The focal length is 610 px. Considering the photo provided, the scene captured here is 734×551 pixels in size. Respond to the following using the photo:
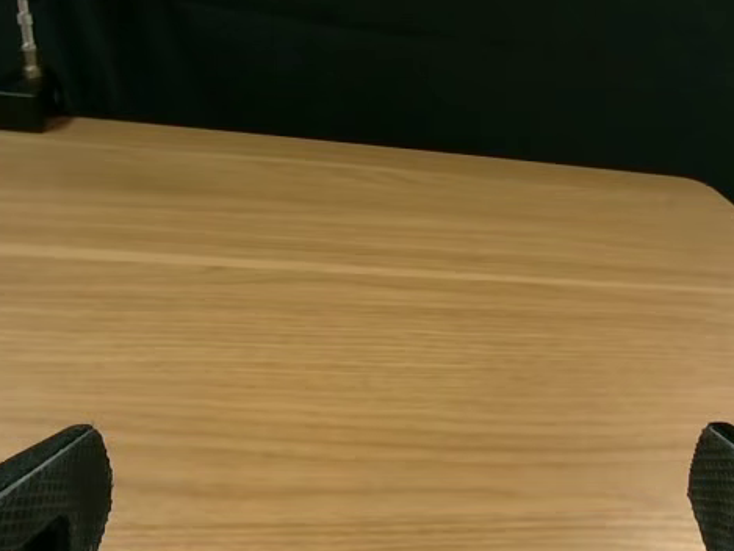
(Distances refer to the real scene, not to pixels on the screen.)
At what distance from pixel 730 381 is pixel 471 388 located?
0.565ft

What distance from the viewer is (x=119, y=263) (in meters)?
0.40

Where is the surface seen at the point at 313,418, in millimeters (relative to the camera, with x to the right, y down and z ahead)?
(-26, 71, 308)

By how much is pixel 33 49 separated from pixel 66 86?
0.12 metres

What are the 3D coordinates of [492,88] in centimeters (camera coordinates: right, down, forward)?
(14.3, -21.4, 67.6)

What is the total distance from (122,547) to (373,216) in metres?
0.31

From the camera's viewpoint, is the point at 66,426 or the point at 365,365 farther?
the point at 365,365

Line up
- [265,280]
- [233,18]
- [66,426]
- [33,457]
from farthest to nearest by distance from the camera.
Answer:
1. [233,18]
2. [265,280]
3. [66,426]
4. [33,457]

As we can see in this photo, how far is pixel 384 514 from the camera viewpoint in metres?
0.27

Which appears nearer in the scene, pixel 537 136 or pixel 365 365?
pixel 365 365

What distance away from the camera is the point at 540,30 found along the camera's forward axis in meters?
0.64

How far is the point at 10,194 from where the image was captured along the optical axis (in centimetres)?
44.8

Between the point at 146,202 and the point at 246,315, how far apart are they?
154mm

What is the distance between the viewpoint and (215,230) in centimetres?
44.2

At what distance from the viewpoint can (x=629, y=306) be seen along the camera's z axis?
0.43 metres

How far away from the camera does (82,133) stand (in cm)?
54.6

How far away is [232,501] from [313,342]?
11.1 centimetres

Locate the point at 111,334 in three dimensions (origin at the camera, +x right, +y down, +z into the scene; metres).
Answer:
(-0.140, 0.032, 0.342)

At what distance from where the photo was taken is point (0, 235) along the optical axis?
1.323 feet

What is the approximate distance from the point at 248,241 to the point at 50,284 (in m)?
0.13

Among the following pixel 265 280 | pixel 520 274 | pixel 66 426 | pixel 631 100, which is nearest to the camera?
pixel 66 426

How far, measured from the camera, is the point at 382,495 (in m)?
0.28
